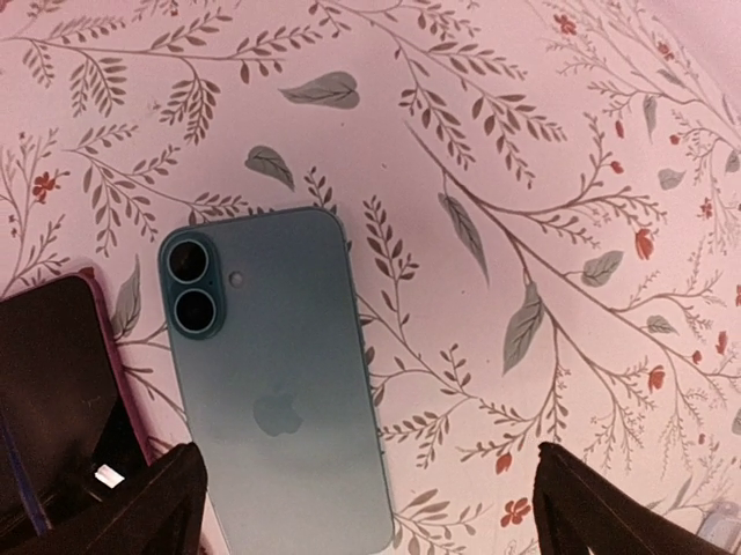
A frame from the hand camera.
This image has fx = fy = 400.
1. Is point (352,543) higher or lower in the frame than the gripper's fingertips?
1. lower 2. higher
1
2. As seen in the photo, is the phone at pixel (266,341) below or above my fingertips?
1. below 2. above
2
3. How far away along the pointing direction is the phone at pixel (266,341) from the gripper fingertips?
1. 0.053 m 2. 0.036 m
1
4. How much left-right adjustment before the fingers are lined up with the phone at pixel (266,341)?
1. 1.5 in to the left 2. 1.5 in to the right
1
